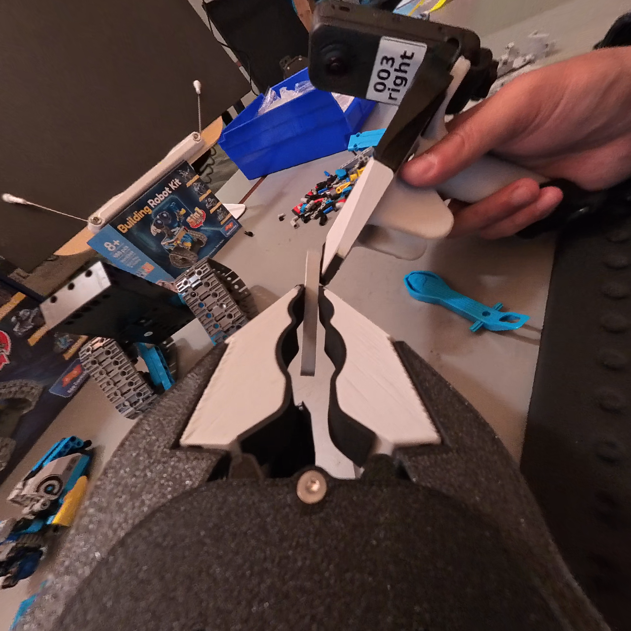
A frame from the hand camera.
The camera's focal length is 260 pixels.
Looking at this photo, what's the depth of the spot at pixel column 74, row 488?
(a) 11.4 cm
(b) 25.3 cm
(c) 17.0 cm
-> b
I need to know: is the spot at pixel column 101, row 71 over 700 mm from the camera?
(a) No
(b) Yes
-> a
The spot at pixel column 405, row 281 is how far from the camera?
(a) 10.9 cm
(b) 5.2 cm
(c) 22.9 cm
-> c
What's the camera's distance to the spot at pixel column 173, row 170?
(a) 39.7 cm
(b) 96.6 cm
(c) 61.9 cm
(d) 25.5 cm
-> a
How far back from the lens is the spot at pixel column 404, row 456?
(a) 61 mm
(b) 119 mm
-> a
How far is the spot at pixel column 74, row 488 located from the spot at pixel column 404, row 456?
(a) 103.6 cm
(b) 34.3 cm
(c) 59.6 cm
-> b
